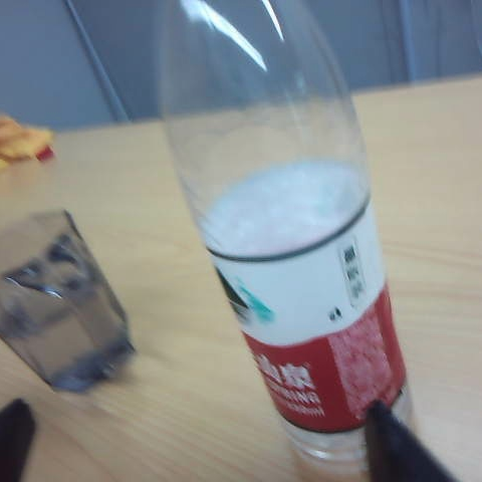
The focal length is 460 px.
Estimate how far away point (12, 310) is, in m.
0.26
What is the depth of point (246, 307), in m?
0.16
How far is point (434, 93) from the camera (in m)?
0.56
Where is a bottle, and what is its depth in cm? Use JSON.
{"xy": [305, 181], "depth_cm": 13.4}
